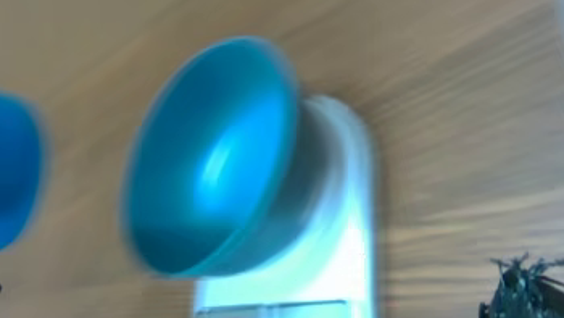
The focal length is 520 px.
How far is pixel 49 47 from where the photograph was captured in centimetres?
80.1

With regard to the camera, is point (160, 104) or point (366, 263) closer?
point (366, 263)

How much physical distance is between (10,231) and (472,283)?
9.42 inches

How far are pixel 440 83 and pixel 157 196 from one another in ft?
0.723

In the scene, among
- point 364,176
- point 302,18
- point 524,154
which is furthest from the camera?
point 302,18

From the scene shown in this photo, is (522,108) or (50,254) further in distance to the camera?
(50,254)

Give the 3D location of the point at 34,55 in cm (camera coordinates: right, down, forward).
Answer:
(-41.2, -17.1, 82.6)

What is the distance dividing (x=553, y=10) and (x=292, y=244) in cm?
21.4

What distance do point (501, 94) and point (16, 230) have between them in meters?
0.281

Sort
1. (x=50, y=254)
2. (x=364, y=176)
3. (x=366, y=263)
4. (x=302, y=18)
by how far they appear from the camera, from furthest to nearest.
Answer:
1. (x=50, y=254)
2. (x=302, y=18)
3. (x=364, y=176)
4. (x=366, y=263)

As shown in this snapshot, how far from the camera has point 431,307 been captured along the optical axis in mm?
312

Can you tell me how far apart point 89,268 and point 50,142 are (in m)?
0.322

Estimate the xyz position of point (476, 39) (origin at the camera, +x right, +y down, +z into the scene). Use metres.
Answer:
(0.128, -0.080, 0.352)

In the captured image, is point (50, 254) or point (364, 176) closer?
point (364, 176)

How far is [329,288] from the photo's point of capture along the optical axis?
13.25 inches

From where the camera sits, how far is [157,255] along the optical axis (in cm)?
34.9

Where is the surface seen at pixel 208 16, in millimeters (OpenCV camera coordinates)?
(-89, -171, 612)

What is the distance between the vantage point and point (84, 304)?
22.26 inches

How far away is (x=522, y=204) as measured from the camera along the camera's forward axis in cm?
29.8

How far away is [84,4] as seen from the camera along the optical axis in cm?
70.6

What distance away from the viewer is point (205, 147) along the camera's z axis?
42.2 cm

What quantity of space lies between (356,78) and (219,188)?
13.8cm

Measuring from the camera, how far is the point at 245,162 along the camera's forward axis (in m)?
0.408
